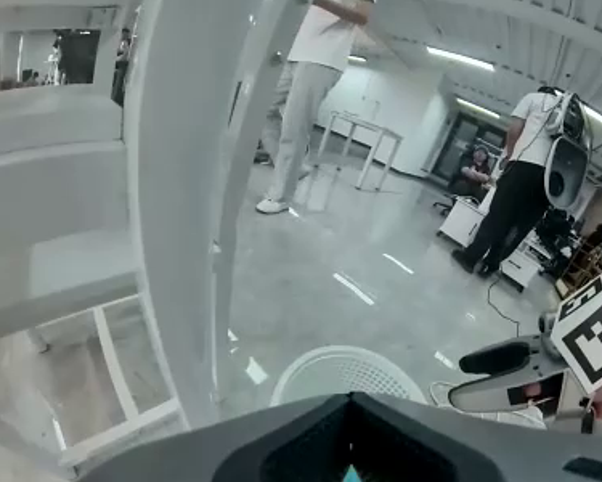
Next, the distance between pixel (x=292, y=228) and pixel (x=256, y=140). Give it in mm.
1150

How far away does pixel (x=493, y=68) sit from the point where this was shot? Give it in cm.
273.3

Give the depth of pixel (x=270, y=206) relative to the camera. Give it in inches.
59.6

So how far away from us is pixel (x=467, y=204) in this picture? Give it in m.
1.904

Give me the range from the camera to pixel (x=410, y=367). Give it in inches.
27.6

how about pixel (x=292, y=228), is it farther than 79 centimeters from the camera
Yes

